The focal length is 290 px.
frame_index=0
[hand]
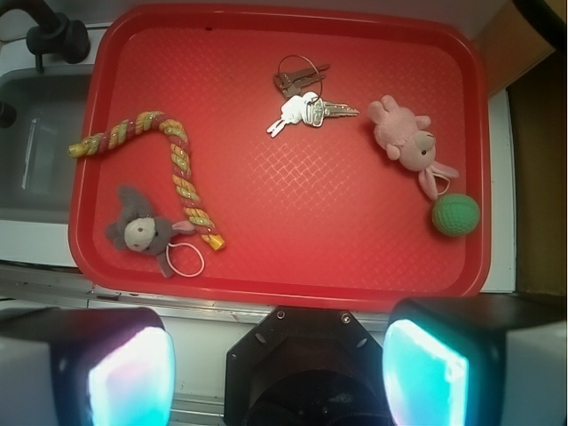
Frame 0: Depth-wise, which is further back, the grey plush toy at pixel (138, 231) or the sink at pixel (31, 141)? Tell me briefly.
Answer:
The more distant is the sink.
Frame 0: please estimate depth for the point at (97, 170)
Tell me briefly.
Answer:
Approximately 296 millimeters.
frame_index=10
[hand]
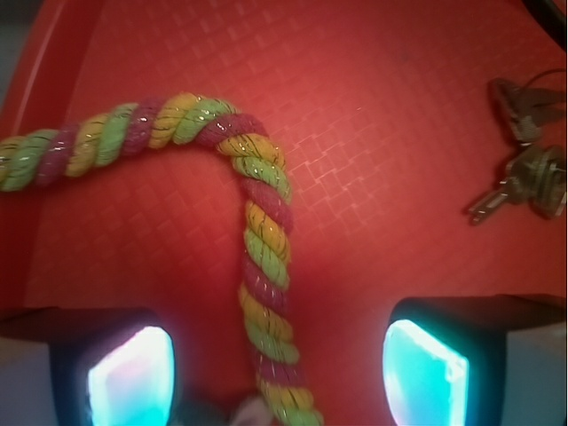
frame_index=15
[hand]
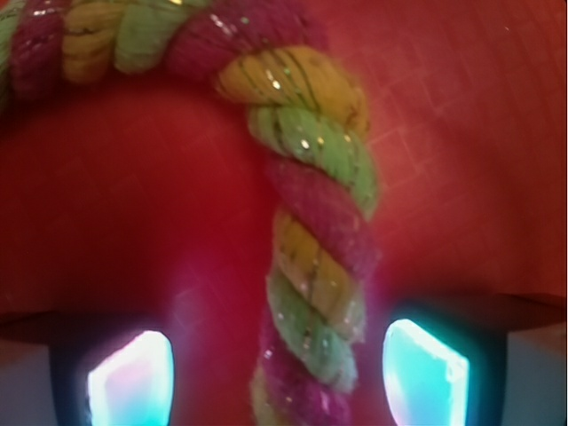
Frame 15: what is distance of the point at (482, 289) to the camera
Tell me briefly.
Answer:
69 millimeters.
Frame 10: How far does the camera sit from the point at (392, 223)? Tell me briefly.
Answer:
Roughly 124 millimeters.
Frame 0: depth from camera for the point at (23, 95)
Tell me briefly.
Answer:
That's 318 millimeters.
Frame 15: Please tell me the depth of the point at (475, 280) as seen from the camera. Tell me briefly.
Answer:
About 68 millimeters.
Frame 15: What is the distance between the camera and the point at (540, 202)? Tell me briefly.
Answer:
Looks like 67 millimeters.
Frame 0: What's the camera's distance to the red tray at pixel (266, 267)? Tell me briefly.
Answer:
285 millimeters, roughly.
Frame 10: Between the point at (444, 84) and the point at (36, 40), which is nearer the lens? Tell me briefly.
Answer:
That would be the point at (36, 40).
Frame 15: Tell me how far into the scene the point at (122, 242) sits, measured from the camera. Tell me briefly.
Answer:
The camera is 62 millimeters from the point at (122, 242).
